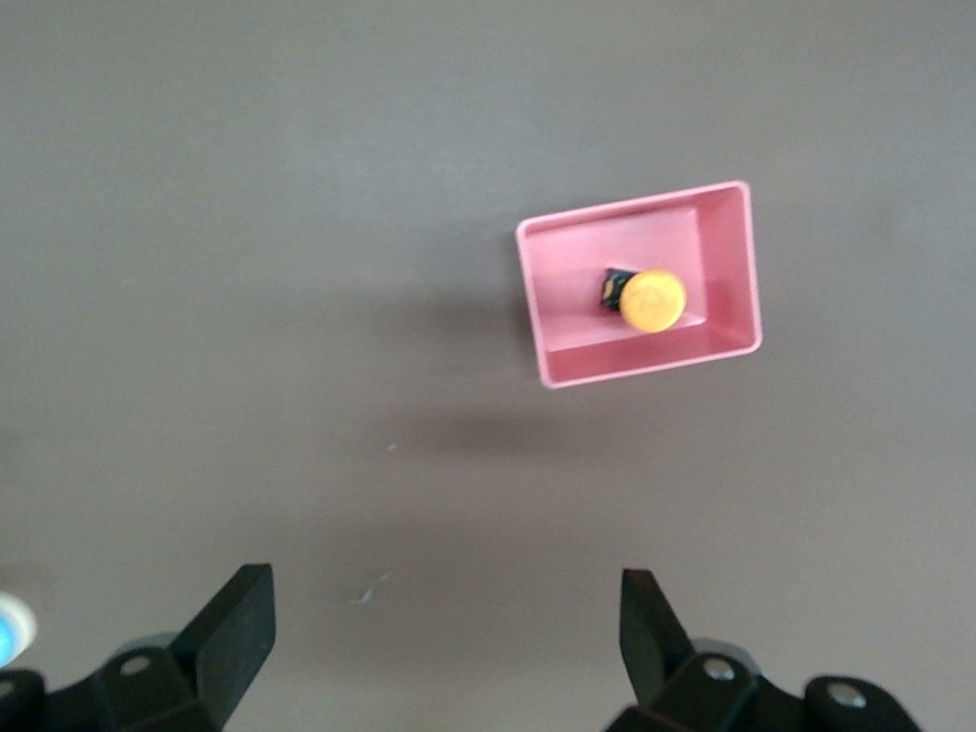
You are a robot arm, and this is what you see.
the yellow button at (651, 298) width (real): 4.0 cm
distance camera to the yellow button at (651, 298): 36.3 cm
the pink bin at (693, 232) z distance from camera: 43.3 cm
